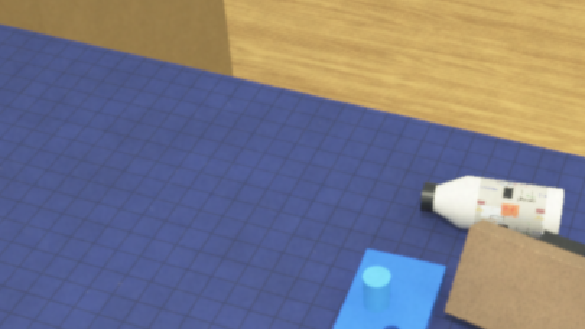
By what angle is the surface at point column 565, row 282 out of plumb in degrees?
About 31°
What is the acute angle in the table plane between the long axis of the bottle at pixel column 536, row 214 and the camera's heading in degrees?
About 72°
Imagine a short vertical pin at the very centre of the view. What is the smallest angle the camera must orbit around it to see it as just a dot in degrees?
About 48°
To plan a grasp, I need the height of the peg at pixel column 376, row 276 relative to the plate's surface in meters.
About 0.04 m
